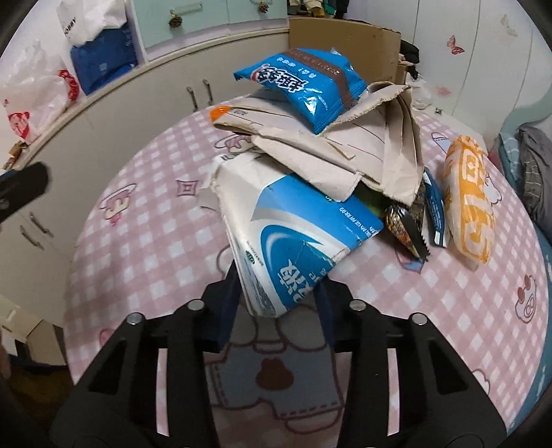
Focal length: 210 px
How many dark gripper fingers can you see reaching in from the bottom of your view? Two fingers.
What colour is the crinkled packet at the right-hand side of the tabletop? It is orange with white markings.
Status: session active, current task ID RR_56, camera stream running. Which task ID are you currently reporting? RR_56
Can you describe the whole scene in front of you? I'm looking at a table with a checked, patterned cloth, and my dark gripper is reaching in from the bottom. Packets, crumpled brown paper and other wrappers are piled on it. Behind the table are pale cabinets, and some plastic bags are at the upper left.
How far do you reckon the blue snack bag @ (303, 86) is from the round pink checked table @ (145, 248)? 17.3 centimeters
